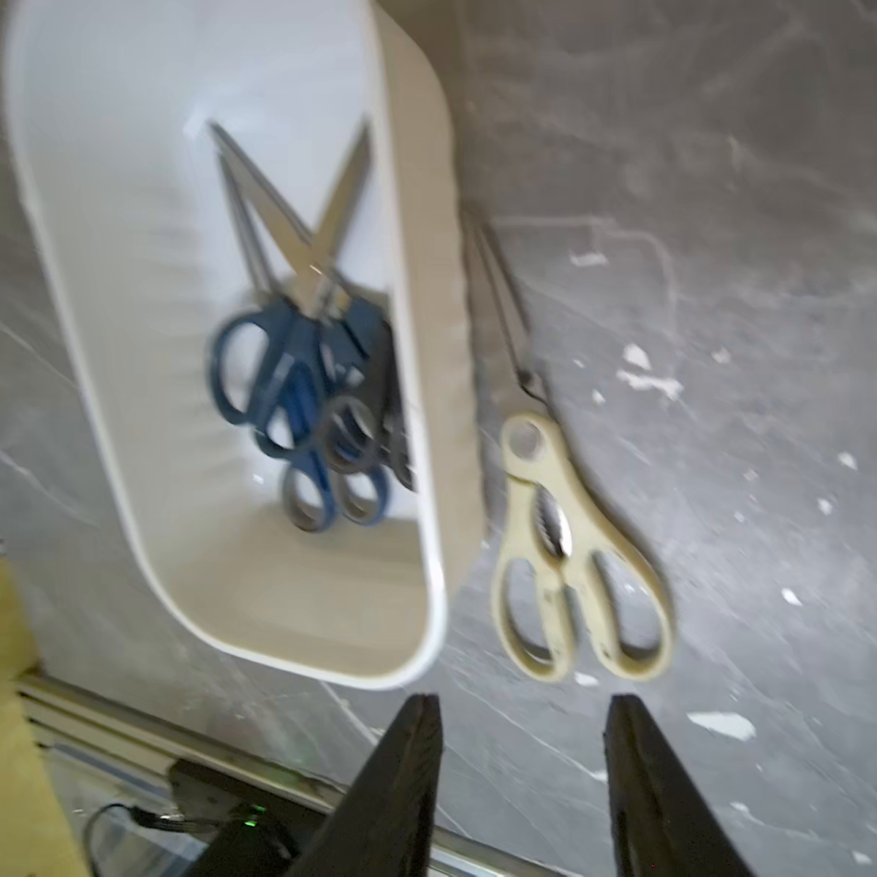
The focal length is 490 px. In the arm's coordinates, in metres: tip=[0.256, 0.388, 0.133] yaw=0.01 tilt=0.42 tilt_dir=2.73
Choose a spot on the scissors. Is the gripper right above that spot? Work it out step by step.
Scissors: pixel (539, 470)
Spot straight below the gripper: (625, 481)
Gap right in the image ~ -0.037 m
Gap up in the image ~ 0.001 m
Image right, in the arm's axes = (cos(yaw), sin(yaw)) = (cos(0.01), sin(0.01)) = (1.000, 0.010)
Image up, in the arm's axes = (-sin(yaw), cos(yaw)) = (-0.010, 1.000)
Move = gap right * image right + gap up * image up = -0.037 * (1.000, 0.010) + 0.001 * (-0.010, 1.000) = (-0.037, 0.001) m
Target = tip + move = (0.256, 0.388) + (-0.037, 0.001) = (0.219, 0.389) m
Length of the move = sqrt((-0.037)**2 + 0.001**2) = 0.037 m
Lined up (within 0.02 m)? 0.037 >= 0.02, so no
